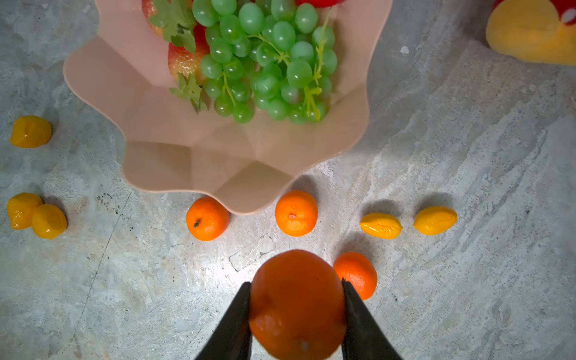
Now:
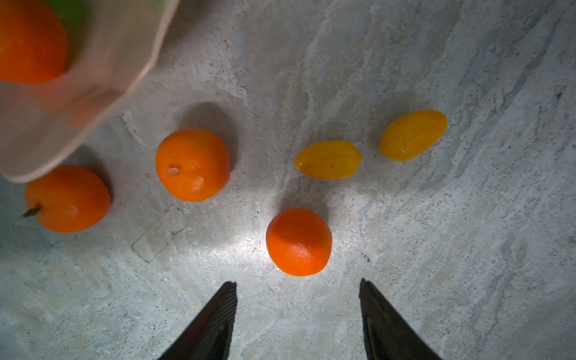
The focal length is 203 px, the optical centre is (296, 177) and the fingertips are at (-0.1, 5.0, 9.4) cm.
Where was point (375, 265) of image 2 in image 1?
[400, 305]
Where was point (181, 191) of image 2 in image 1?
[290, 229]
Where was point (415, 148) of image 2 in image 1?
[436, 229]
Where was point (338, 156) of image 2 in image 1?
[387, 225]
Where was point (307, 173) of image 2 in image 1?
[366, 231]
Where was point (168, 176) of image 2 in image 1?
[285, 219]
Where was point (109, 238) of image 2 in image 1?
[215, 248]
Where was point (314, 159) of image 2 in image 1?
[372, 224]
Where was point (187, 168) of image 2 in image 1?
[300, 216]
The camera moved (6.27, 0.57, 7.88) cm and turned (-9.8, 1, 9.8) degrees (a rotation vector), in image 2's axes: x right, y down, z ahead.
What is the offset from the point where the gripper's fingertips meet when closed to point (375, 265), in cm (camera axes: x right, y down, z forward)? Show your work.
In image 1: (400, 305)
Lens distortion: small
With the camera's turn undone = (400, 305) rotated by (9.8, -1, -9.8) degrees = (403, 243)
Parallax in x = 403 − 375 = 28 px
Pixels from centre = 403 − 296 = 107 px
Depth = (focal length × move right − pixels from centre × move ahead) / parallax = (203 × 6.27 − 107 × 7.88) / 28 = (1272.81 − 843.16) / 28 = 429.65 / 28 = 15.3 cm
Right of the camera ≈ 5.9 cm
Down from the camera ≈ 6.2 cm
Offset = (right, down, depth) − fingertips = (5.9, 6.2, 15.3) − (-0.1, 5.0, 9.4) = (6.0, 1.2, 5.9) cm
Between the fingers? no
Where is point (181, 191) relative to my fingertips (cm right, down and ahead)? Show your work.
In image 1: (290, 229)
Lens distortion: small
With the camera's turn undone = (290, 229) rotated by (9.8, -1, -9.8) degrees = (292, 194)
Parallax in x = 292 − 181 = 111 px
Pixels from centre = 292 − 296 = -4 px
Depth = (focal length × move right − pixels from centre × move ahead) / parallax = (203 × 6.27 − (-4) × 7.88) / 111 = (1272.81 − (-31.52)) / 111 = 1304.33 / 111 = 11.8 cm
Right of the camera = (x − centre x) × depth / focal length = (181 − 296) × 11.8 / 203 = -6.7 cm
Down from the camera = (y − centre y) × depth / focal length = (191 − 177) × 11.8 / 203 = 0.8 cm
Offset = (right, down, depth) − fingertips = (-6.7, 0.8, 11.8) − (-0.1, 5.0, 9.4) = (-6.6, -4.2, 2.4) cm
Between the fingers? no
